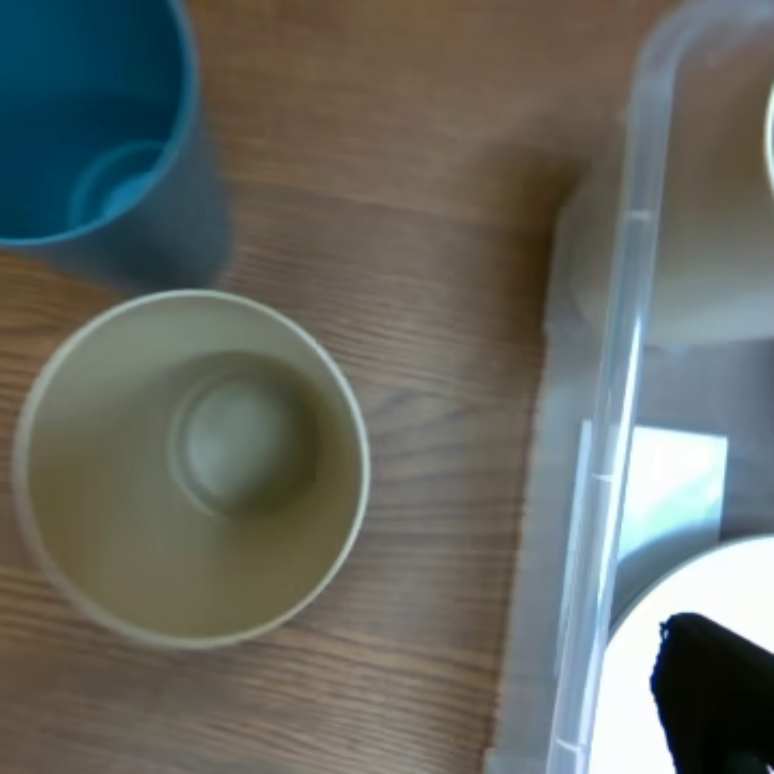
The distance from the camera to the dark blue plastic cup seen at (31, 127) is 27.4cm.
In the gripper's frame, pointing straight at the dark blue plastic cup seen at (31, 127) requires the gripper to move up.
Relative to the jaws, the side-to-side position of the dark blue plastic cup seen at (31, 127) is 11.3cm left.
